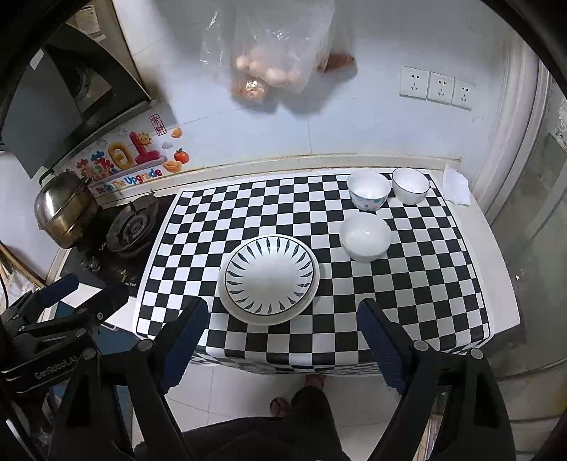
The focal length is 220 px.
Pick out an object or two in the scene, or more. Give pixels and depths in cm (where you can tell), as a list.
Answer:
- blue-dotted bowl (368, 190): 52.5 cm
- plain white bowl (365, 237): 44.9 cm
- glass door (532, 231)

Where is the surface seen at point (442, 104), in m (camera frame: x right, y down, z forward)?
(0.463, -0.395, 0.407)

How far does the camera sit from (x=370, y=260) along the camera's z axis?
1.421ft

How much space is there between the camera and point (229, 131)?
59.3cm

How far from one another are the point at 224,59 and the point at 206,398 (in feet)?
4.790

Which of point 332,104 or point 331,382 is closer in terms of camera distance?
point 332,104

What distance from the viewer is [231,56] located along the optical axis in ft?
1.131

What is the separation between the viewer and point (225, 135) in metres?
0.607

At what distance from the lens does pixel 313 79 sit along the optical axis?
1.448ft

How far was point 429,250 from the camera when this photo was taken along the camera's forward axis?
0.436 metres

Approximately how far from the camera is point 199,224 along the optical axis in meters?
0.614

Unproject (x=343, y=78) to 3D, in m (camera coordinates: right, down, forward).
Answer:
(0.157, -0.412, 0.427)

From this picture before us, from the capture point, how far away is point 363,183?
0.527 metres

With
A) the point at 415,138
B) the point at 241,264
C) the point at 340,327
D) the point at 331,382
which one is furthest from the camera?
the point at 331,382

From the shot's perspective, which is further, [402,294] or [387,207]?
[387,207]

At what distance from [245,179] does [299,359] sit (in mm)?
564

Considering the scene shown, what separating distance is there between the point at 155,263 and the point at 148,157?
1.379ft

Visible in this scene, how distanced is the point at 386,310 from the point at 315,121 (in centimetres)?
51.4
